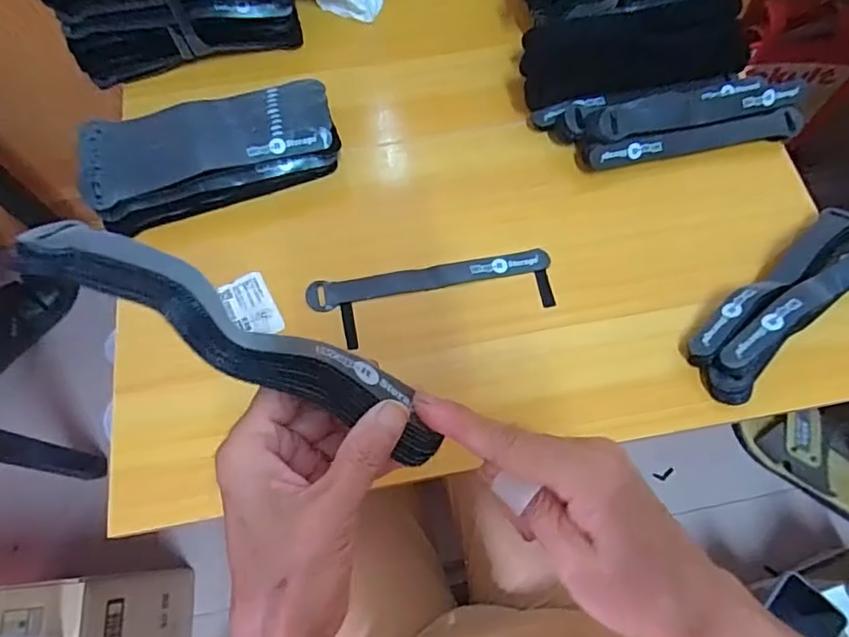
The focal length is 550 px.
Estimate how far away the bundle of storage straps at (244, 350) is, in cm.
23.3
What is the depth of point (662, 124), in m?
0.470
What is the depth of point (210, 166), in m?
0.449
